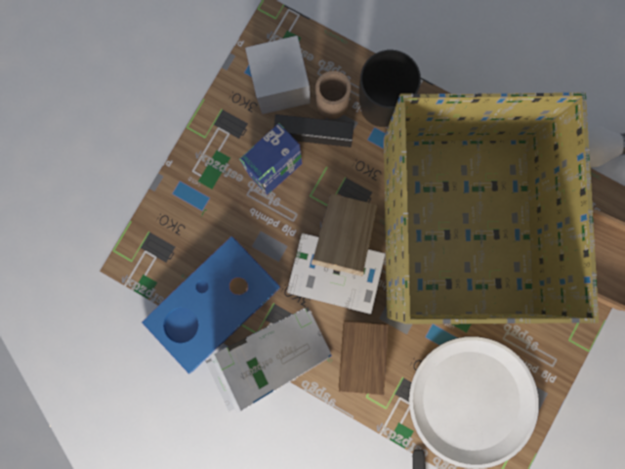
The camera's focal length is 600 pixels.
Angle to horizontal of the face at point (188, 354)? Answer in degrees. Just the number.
0
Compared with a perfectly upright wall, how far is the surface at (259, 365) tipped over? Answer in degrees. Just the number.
46
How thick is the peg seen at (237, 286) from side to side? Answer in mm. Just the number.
20
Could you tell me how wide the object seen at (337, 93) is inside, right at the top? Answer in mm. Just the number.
32
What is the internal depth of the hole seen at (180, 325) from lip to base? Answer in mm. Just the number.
12
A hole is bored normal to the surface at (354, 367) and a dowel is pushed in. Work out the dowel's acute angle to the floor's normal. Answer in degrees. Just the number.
0
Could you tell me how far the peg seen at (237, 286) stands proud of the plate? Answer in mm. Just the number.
14
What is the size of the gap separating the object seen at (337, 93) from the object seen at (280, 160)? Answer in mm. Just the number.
58
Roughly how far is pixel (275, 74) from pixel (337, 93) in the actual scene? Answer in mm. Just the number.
89
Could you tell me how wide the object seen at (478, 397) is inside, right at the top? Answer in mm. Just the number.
139
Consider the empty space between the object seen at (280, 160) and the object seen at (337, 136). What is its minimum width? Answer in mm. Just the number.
6
